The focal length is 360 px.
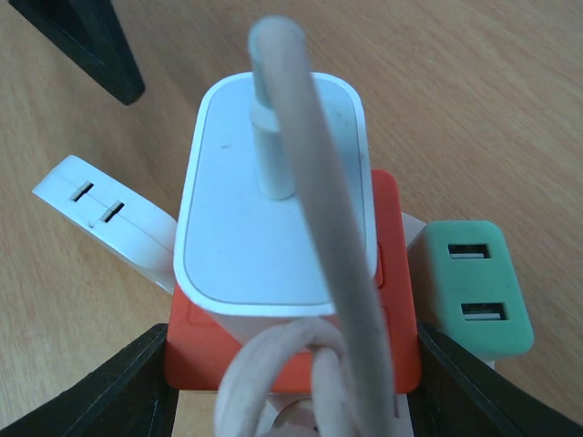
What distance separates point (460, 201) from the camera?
0.656ft

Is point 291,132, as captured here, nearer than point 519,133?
Yes

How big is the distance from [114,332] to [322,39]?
0.236 metres

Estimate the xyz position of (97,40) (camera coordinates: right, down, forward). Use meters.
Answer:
(-0.072, -0.067, 0.134)

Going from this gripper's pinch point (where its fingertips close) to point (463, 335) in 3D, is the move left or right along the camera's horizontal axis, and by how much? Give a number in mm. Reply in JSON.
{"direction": "right", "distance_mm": 46}

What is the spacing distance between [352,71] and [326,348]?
222 millimetres

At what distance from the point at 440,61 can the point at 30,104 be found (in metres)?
0.282

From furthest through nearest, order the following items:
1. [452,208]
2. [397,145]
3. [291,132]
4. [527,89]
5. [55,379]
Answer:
[527,89] > [397,145] > [452,208] > [55,379] > [291,132]

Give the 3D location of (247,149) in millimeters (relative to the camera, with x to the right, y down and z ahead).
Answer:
(-9, -14, 76)

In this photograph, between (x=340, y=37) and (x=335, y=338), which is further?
(x=340, y=37)

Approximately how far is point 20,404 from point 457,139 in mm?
264

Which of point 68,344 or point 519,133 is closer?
point 68,344

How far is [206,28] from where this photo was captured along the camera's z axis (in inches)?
10.64

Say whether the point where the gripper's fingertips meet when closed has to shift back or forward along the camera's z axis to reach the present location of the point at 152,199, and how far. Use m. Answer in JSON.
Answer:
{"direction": "forward", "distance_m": 0.105}

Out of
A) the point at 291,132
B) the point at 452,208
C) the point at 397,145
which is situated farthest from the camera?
the point at 397,145

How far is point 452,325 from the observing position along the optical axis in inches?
3.79

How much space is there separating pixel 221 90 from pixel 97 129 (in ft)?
0.576

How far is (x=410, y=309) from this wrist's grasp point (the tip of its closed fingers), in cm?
3.3

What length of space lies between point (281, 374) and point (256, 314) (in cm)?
2.3

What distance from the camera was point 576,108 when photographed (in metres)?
0.233

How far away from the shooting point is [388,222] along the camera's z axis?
0.093 meters

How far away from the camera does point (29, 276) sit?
0.180 meters

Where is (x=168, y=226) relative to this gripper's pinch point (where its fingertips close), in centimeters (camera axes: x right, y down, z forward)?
(-3.4, -3.1, 0.5)

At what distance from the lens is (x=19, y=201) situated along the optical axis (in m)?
0.200

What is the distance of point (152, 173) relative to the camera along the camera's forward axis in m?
0.209

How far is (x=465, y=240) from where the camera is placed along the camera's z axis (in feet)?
0.351

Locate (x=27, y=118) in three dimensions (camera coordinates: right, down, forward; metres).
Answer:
(-0.168, -0.063, 0.229)
